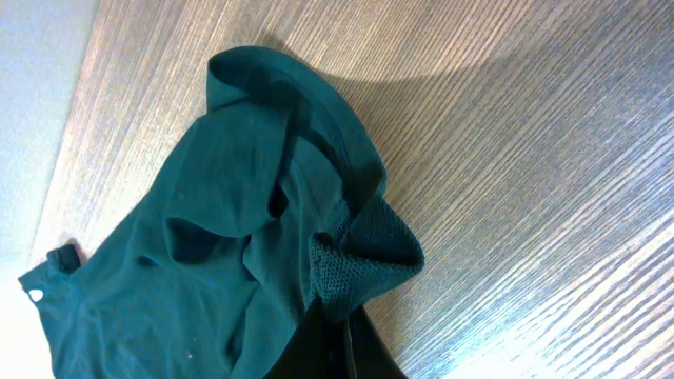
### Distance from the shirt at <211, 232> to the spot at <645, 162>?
It's about 29.0 centimetres.

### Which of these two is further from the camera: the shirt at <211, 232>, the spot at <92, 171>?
I think the spot at <92, 171>.

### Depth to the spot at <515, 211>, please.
The depth is 19.8 centimetres.

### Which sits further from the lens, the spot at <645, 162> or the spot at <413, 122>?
The spot at <413, 122>, I'd say.

